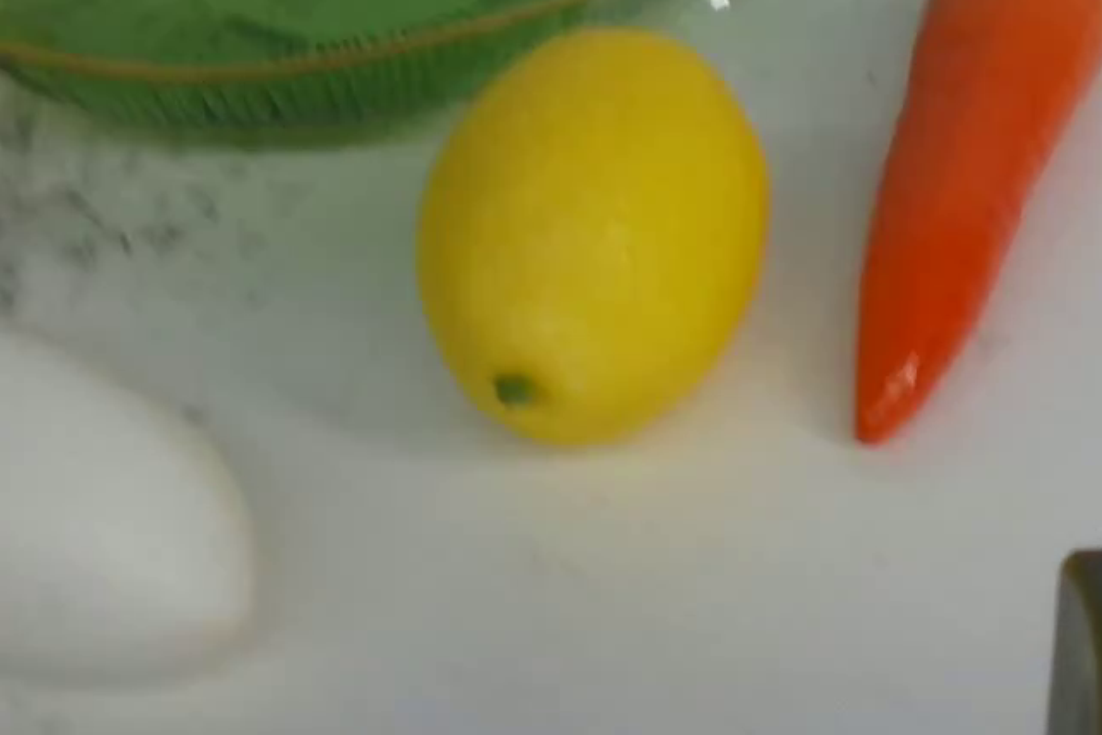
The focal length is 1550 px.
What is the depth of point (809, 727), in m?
0.254
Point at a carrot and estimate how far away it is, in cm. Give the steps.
Position in the image: (1020, 7)
Edge pixels: (911, 51), (1078, 103)
Apparent span = sqrt((1078 - 911)^2 + (103 - 51)^2) = 175 px
Actual span ≈ 3.7 cm
Distance from the camera = focal length * actual span / apparent span = 1550 * 3.7 / 175 = 32.8 cm
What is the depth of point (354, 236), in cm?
36.0
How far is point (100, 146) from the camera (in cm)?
39.8
